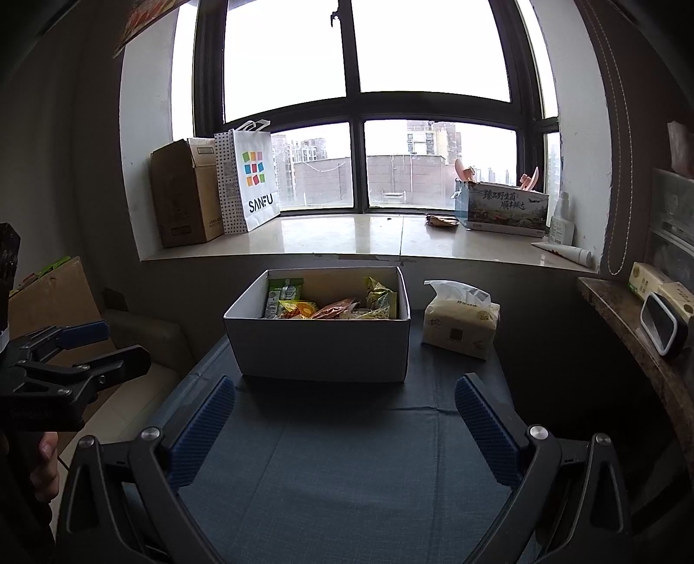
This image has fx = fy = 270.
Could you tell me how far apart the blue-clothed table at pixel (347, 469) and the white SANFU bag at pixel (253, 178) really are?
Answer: 100.7 cm.
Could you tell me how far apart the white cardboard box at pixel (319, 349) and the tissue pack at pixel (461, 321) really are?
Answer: 24.7 cm.
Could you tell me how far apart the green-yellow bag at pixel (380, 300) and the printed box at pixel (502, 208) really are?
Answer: 58.7 cm.
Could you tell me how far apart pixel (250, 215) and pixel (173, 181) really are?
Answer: 33.4 cm.
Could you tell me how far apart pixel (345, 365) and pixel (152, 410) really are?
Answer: 76.7 cm.
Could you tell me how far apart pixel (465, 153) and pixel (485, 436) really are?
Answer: 113.7 cm.
